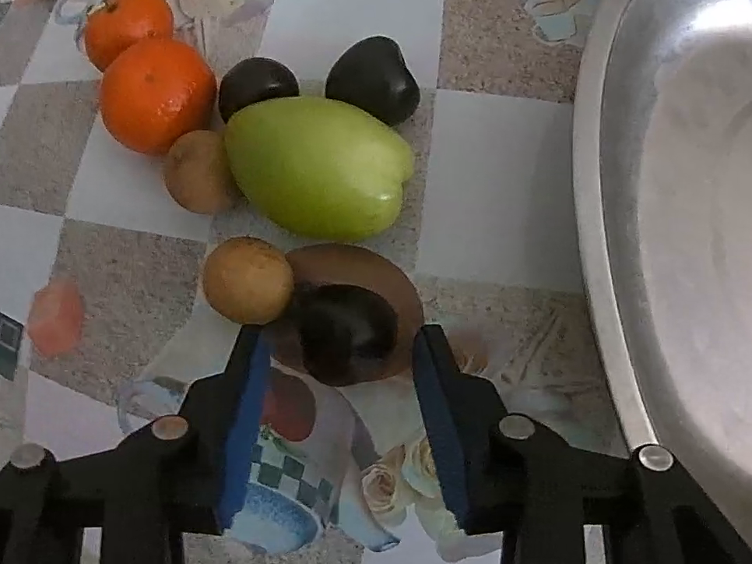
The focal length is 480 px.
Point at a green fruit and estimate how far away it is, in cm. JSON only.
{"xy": [328, 170], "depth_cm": 11.6}
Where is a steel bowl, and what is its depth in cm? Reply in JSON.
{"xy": [729, 230], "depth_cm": 11.9}
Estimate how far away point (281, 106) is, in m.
0.12
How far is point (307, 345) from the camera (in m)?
0.12
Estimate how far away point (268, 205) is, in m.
0.13
